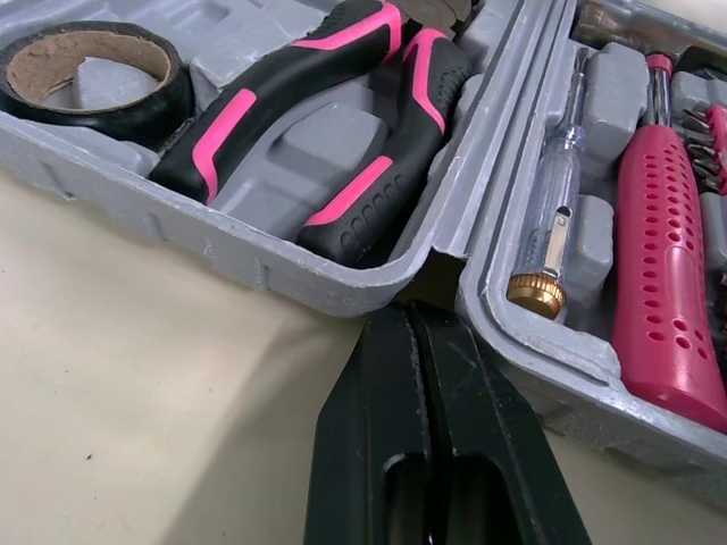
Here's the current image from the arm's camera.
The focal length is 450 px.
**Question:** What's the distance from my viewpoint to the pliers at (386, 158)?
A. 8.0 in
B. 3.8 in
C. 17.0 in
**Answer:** B.

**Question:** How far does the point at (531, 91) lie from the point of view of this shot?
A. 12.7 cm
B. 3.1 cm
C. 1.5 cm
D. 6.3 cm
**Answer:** A.

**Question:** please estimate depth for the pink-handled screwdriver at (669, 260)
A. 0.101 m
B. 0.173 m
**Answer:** A.

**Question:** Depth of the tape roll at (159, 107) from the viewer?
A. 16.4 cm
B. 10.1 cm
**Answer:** B.

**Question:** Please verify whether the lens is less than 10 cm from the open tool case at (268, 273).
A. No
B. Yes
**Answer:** B.

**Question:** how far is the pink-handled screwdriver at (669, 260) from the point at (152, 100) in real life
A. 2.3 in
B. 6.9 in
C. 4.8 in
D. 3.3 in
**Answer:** C.

